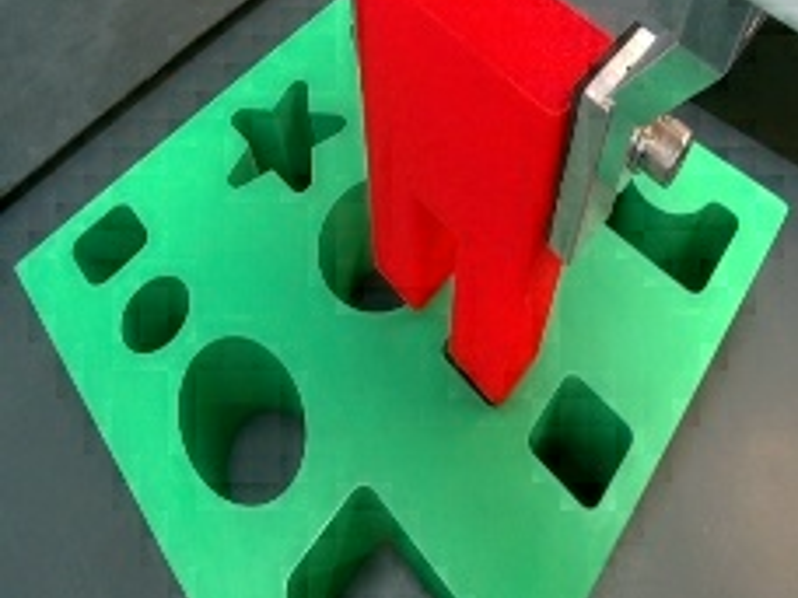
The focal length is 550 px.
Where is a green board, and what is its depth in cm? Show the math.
Location: (222, 281)
Edges: (82, 213), (636, 499)
Size in pixels = √((636 - 82)² + (499 - 213)²) = 623 px
Real size ≈ 24.0 cm
Distance = focal length × real size / size in pixels = 550 × 24.0 / 623 = 21.2 cm
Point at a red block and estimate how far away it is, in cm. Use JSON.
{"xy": [470, 71], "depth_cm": 11.9}
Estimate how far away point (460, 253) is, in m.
0.16
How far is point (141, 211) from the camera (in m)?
0.24
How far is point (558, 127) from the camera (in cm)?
11.0
